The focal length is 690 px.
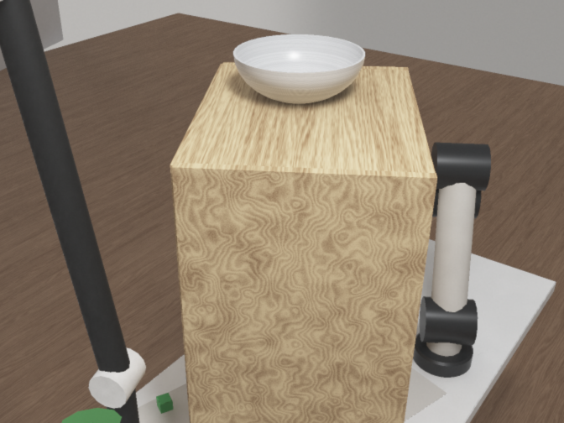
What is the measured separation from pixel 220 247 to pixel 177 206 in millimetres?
72

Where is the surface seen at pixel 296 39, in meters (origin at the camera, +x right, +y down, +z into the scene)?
(0.022, -0.262, 1.052)

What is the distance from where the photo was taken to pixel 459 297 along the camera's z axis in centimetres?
125.0

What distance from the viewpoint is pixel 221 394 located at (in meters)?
0.953

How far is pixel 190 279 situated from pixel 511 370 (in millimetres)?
1941

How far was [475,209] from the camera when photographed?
1.269 metres

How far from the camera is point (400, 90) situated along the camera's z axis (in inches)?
40.09

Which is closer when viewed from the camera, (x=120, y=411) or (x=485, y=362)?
(x=120, y=411)

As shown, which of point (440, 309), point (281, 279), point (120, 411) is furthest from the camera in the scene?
point (440, 309)

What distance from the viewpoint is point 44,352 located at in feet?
8.309

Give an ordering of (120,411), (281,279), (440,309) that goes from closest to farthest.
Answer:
1. (281,279)
2. (120,411)
3. (440,309)

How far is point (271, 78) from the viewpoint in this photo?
2.970ft

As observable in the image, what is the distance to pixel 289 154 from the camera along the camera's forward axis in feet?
2.687

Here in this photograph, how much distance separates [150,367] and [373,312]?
1770mm

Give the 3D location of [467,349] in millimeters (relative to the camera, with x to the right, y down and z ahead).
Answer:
(345, 258, 1305)

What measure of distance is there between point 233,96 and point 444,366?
2.104 ft

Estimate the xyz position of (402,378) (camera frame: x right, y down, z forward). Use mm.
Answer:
(158, 218, 913)

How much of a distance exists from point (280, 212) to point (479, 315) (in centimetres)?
79.7

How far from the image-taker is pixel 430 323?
1248 millimetres

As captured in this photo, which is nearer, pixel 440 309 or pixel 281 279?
pixel 281 279

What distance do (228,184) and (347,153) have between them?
148 mm

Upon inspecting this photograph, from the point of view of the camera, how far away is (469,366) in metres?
1.299
